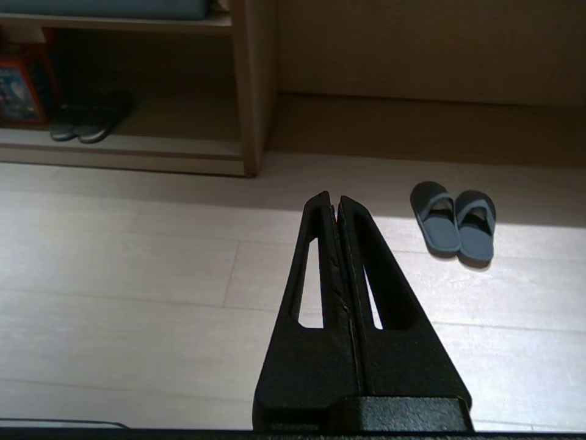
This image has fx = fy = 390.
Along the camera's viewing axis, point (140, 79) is one hundred forty-five centimetres out.
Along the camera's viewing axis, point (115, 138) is one hundred twenty centimetres out.
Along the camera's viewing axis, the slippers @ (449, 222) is one hundred one centimetres out.
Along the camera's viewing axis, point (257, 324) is eighty-four centimetres out.
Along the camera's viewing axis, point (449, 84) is one hundred forty-four centimetres out.
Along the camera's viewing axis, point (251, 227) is one hundred four centimetres out.
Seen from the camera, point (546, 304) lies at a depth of eighty-six centimetres.
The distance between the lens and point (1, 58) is one hundred fourteen centimetres.
